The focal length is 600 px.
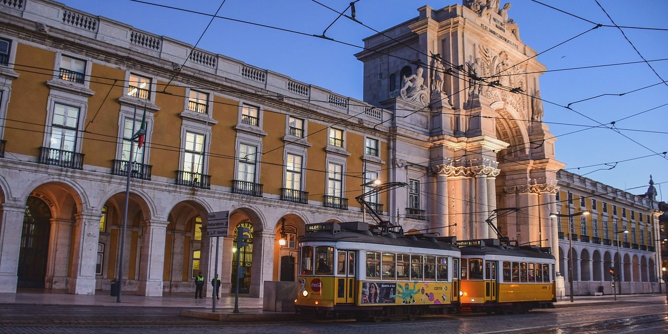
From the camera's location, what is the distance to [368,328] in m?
16.5

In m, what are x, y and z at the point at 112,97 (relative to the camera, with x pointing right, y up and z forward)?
(-9.45, 2.96, 25.77)

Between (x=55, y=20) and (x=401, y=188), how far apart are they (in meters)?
21.2

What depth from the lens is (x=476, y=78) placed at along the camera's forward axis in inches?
950

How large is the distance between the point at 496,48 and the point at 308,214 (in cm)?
2204

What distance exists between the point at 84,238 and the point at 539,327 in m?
17.6

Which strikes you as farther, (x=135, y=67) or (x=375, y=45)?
(x=375, y=45)

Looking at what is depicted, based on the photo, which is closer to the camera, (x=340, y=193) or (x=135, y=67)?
(x=135, y=67)

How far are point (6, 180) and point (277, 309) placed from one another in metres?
11.4

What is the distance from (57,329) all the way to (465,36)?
35.3 meters

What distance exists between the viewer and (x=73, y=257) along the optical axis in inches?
971

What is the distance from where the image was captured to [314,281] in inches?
729

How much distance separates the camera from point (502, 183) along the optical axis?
4959cm

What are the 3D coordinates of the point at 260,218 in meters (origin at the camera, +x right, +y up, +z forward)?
(-3.68, -2.60, 30.22)

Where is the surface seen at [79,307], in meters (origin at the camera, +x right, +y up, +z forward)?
(-7.80, -4.30, 18.44)

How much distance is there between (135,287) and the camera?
2988 centimetres

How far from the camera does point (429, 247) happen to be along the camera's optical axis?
22.0m

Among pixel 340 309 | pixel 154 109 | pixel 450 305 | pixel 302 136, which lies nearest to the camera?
pixel 340 309

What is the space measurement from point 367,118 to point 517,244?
1213 centimetres

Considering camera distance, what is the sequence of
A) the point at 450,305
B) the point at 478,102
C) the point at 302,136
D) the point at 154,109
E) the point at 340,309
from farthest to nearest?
the point at 478,102 → the point at 302,136 → the point at 154,109 → the point at 450,305 → the point at 340,309

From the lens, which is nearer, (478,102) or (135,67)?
(135,67)

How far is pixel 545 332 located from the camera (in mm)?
16766

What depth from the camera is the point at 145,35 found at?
27109 millimetres
